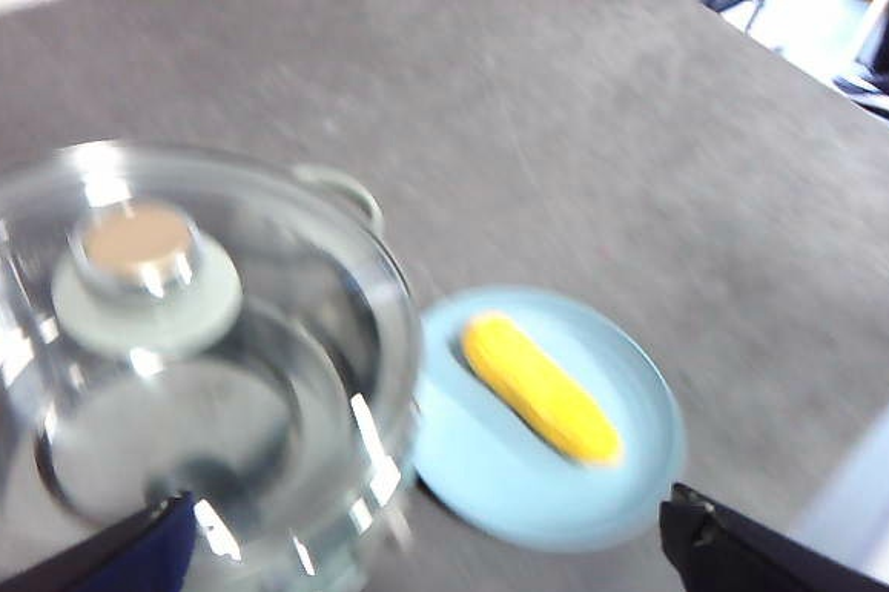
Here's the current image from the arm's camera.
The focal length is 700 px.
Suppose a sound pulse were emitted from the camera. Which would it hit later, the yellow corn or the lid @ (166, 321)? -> The yellow corn.
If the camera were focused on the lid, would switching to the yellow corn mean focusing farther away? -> Yes.
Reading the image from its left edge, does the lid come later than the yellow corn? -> No.
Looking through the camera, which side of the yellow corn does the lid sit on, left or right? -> Left.
